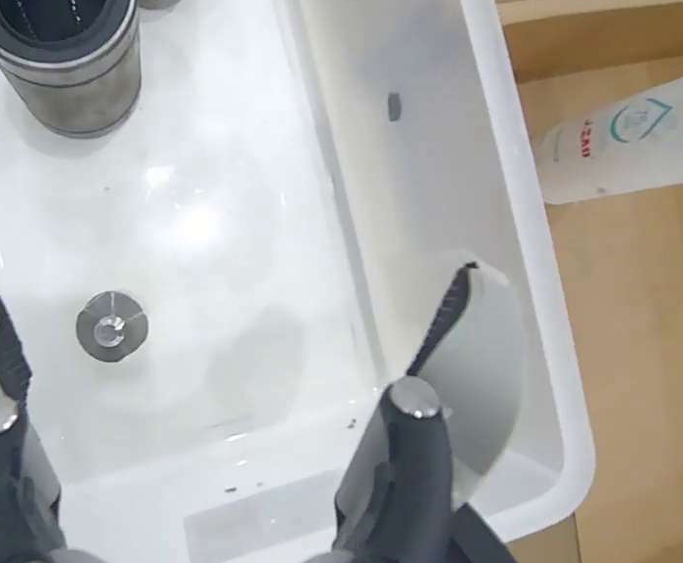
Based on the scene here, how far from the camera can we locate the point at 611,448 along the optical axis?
0.929 ft

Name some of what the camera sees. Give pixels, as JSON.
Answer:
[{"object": "large black-lined linear bearing", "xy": [56, 37]}, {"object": "small steel stud", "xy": [112, 326]}]

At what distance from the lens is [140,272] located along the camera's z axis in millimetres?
192

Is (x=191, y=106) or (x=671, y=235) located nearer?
(x=191, y=106)

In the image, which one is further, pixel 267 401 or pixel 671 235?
pixel 671 235

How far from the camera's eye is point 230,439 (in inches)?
8.19

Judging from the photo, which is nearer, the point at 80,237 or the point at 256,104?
the point at 80,237

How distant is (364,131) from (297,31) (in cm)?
6.4

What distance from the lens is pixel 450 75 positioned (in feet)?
0.485

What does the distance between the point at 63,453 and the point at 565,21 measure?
10.50 inches

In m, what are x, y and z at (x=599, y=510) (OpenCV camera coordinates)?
(0.137, 0.124, 0.282)

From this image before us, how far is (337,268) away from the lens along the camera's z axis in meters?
0.228

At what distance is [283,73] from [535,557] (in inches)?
9.43

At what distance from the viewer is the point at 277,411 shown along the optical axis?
21.7 centimetres

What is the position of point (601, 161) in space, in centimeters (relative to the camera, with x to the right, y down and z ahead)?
(10.5, -4.9, 21.8)

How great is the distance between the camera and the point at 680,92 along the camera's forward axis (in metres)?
0.188

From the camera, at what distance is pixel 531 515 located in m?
0.148

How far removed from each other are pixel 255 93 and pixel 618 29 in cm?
15.8
